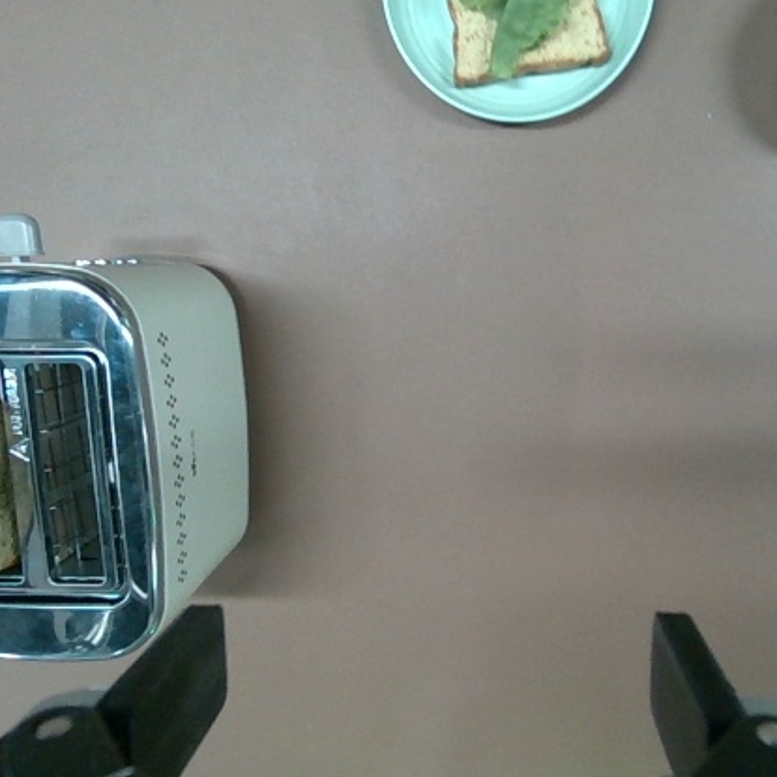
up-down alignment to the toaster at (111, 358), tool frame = Up by 2 in
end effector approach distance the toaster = 10 in
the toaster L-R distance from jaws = Left by 8 in
